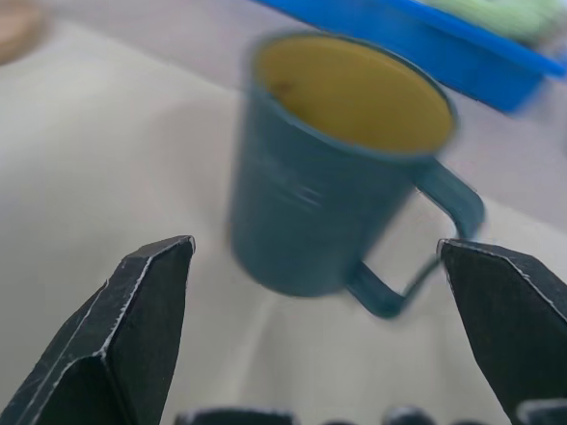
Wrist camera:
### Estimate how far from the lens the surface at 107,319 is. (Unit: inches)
2.5 in, roughly.

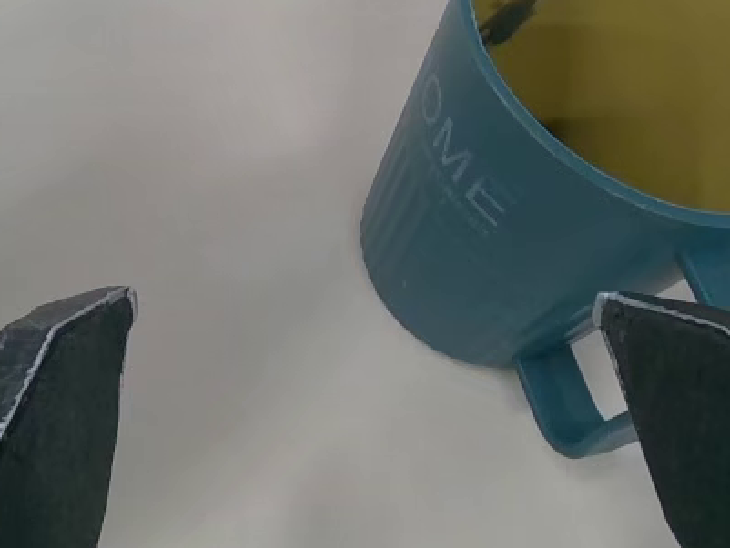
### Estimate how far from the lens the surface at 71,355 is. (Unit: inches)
2.9 in, roughly.

